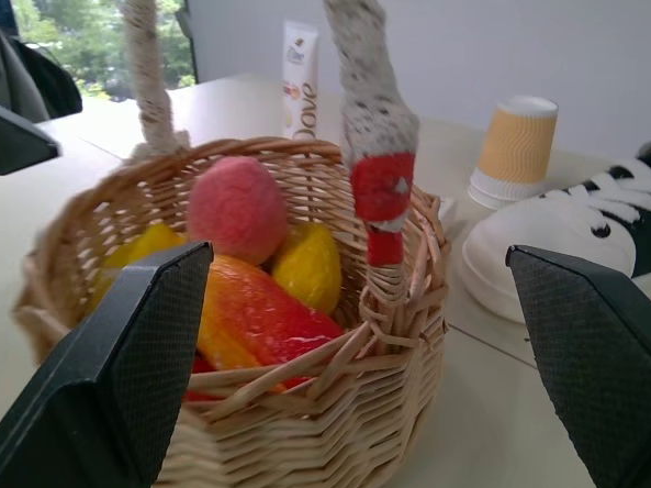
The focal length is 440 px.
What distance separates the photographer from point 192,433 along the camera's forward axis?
13.0 centimetres

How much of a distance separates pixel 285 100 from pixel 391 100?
34.9 cm

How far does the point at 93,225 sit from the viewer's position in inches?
8.93

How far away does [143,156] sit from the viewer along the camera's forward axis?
0.254 metres

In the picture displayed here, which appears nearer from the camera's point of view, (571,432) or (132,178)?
(571,432)

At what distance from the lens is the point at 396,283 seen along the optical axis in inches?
5.16

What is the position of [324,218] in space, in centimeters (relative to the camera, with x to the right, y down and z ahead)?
(-0.1, -1.7, 29.2)

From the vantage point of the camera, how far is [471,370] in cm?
25.0

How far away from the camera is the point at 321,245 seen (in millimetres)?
259

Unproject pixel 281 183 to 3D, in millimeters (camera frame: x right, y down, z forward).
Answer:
(-30, -41, 291)

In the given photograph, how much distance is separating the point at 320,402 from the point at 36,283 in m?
0.125

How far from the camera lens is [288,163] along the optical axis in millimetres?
282

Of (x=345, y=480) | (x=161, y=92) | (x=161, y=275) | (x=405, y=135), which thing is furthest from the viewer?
(x=161, y=92)

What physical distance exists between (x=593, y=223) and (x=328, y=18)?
240 mm

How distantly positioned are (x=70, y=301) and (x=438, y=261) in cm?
16.4

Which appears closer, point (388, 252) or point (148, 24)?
point (388, 252)

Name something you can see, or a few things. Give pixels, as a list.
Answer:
- window (69, 29)

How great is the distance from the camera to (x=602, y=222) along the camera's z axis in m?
0.275
